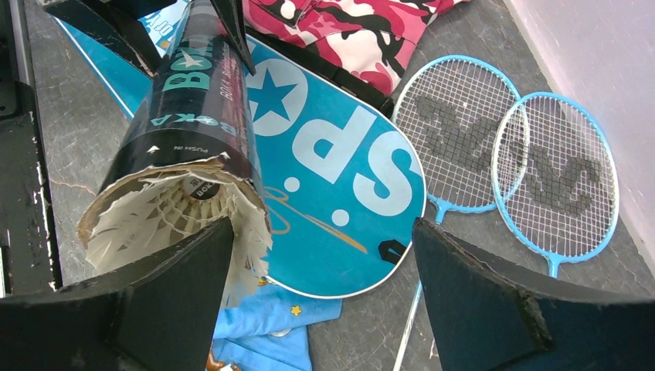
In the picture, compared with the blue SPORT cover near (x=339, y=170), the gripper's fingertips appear lower.
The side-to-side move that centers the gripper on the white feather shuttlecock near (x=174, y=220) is 2.5 inches left.
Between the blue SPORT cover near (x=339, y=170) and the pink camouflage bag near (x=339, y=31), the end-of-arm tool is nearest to the blue SPORT cover.
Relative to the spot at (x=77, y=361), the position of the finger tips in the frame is higher.
